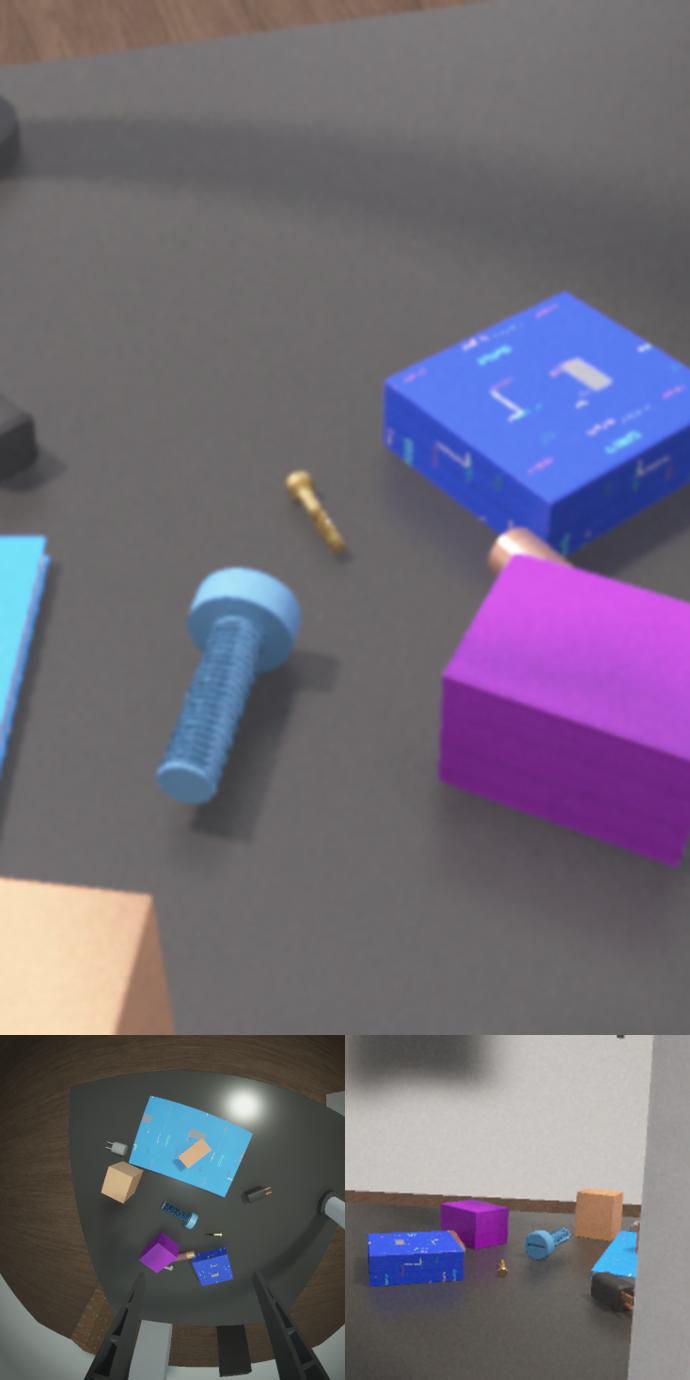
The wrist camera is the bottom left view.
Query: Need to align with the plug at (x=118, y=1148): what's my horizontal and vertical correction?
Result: 158 mm to the left, then 82 mm up
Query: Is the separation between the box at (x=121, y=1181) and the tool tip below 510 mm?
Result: yes
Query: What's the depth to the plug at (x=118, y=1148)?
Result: 324 mm
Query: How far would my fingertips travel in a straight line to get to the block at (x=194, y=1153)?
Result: 242 mm
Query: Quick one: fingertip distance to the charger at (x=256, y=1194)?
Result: 293 mm
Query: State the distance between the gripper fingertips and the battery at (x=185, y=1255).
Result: 335 mm
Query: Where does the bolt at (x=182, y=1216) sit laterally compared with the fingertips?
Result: 19 mm to the left
